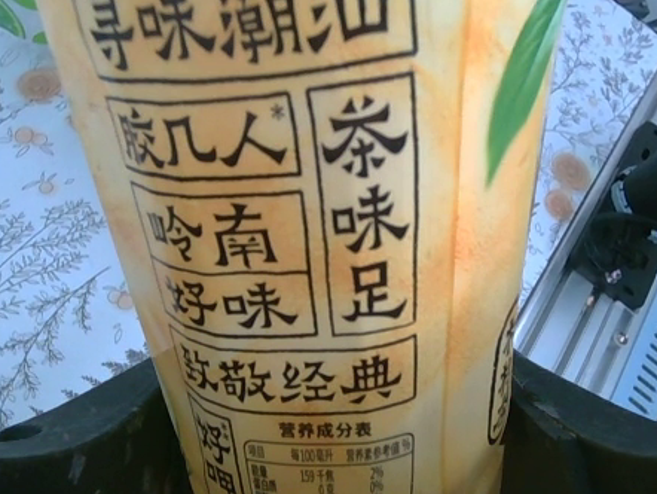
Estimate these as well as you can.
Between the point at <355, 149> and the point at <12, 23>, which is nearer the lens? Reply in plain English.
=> The point at <355, 149>, it seems.
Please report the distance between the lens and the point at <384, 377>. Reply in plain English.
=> About 7.6 centimeters.
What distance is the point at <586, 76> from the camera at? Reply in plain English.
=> 57.0 centimeters.
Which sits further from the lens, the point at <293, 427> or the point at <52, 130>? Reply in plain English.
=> The point at <52, 130> sits farther back.
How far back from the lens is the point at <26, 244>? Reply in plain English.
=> Roughly 36.3 centimeters from the viewpoint.
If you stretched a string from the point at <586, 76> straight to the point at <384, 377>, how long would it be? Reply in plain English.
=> Approximately 58.3 centimeters.
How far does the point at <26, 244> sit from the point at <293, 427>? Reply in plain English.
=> Best guess: 33.9 centimeters.
